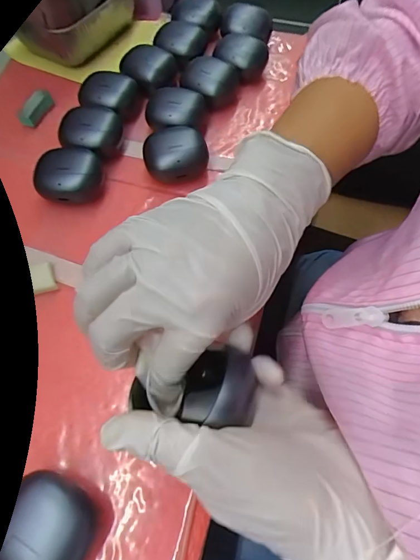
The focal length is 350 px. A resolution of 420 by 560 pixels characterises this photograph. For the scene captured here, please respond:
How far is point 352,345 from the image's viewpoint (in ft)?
0.605

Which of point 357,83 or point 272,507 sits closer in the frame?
point 272,507

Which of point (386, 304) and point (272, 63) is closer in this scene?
point (386, 304)

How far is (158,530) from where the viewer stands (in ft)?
0.690

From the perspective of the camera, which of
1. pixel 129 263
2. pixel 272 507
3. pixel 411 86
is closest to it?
pixel 272 507

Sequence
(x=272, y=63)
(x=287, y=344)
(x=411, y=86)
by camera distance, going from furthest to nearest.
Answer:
(x=272, y=63), (x=287, y=344), (x=411, y=86)

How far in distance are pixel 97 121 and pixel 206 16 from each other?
0.197 metres

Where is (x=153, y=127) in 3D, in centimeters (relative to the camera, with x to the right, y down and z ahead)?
(-5.4, -14.7, 33.9)

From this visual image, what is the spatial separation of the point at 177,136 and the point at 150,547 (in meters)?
0.298

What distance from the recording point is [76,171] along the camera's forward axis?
291 mm

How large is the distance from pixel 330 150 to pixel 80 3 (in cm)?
34.3

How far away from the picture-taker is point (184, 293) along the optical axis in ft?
0.522

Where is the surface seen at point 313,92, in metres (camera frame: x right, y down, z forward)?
(0.069, -0.124, 0.232)

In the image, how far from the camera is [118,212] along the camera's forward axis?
0.319 m

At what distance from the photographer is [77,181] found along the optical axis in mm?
292

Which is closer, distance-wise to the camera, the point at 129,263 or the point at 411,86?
the point at 129,263

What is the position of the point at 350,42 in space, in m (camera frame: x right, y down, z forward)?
(0.088, -0.150, 0.221)

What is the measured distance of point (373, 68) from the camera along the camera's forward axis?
8.67 inches

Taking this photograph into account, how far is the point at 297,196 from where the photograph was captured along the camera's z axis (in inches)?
7.44

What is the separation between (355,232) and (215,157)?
335mm

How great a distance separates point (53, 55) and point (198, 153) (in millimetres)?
228

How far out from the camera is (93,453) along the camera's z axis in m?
0.229

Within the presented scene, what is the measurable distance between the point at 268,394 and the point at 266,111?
0.296 m
